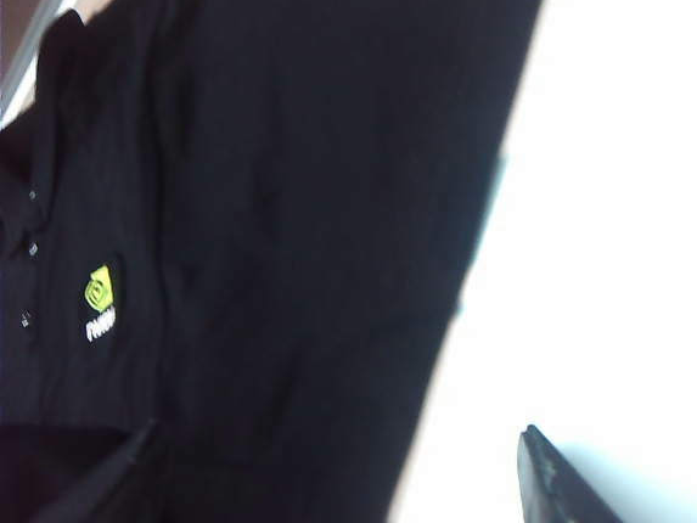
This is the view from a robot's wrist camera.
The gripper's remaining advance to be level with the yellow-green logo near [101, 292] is 6.0 in.
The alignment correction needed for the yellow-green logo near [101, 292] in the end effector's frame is 5.5 in to the left and 3.5 in down.
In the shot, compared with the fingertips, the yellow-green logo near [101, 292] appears higher.
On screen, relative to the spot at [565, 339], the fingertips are lower.
